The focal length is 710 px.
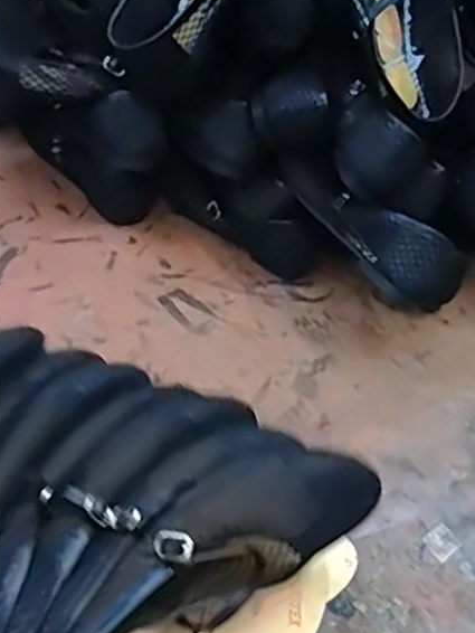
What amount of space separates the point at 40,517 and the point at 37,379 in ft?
0.280

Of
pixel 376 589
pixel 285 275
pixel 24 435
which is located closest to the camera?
pixel 24 435

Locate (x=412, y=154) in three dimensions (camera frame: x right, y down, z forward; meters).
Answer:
(0.149, -0.137, 0.606)

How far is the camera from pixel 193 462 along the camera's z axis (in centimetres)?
44.4

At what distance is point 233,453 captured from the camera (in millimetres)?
456

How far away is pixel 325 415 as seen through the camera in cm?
60.6

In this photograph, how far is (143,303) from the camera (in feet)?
2.200

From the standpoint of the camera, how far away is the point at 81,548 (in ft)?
1.299

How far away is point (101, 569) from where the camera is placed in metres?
0.388

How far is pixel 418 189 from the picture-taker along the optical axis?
633mm

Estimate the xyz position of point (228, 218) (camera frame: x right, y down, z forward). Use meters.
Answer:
(-0.009, -0.098, 0.720)

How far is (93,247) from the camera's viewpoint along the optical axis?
70.9 centimetres

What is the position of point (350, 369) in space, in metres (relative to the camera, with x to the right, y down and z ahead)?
(0.103, 0.048, 0.642)

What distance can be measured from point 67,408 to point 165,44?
353 millimetres

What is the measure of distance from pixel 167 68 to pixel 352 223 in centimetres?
21.5

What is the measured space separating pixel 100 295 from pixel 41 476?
0.269 metres

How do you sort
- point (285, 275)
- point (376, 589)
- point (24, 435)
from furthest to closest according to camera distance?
point (285, 275) → point (376, 589) → point (24, 435)

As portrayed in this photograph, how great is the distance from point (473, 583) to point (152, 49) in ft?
1.688

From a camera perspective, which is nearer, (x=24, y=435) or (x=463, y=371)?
(x=24, y=435)

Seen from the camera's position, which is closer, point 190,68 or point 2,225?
point 190,68

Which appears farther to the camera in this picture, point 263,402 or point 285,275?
point 285,275

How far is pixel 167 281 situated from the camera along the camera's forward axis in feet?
2.276

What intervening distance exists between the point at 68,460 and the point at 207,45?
38.8 cm
